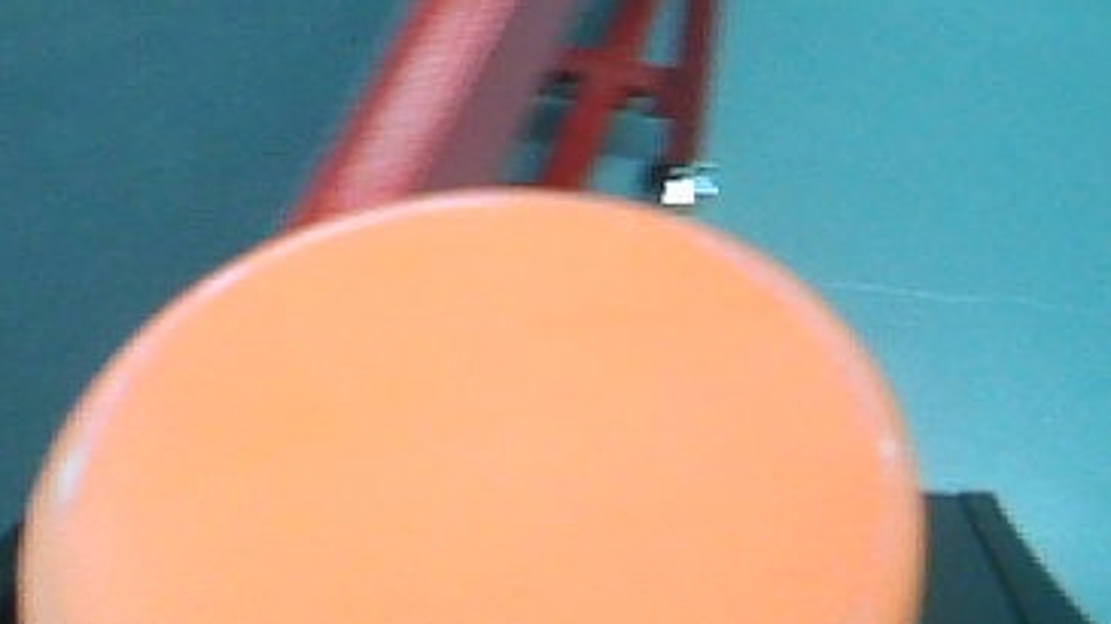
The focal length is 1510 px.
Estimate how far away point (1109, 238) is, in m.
1.585
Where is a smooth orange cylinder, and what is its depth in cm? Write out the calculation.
Position in the image: (467, 537)
Opposite edges: (22, 575), (920, 575)
Size in the image = 920 - 22 = 898 px
Real size: about 4.9 cm
Distance = focal length * real size / size in the image = 1510 * 4.9 / 898 = 8.2 cm
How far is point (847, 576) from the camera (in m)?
0.079
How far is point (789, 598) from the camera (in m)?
0.079
